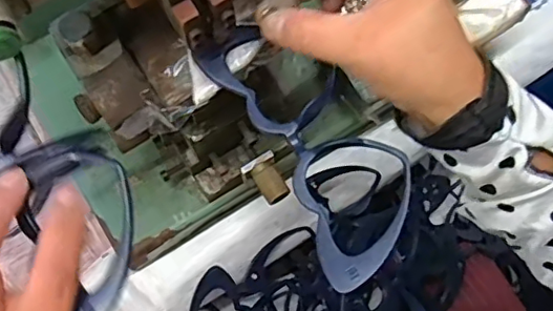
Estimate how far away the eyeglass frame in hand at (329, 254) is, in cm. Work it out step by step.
Endpoints: (236, 27), (381, 268)
Actual size: about 14.0 cm
Apparent size = sqrt((381 - 236)^2 + (268 - 27)^2) = 281 px
Focal length: about 600 px
Depth = focal length * actual size / apparent size = 600 * 14.0 / 281 = 29.9 cm
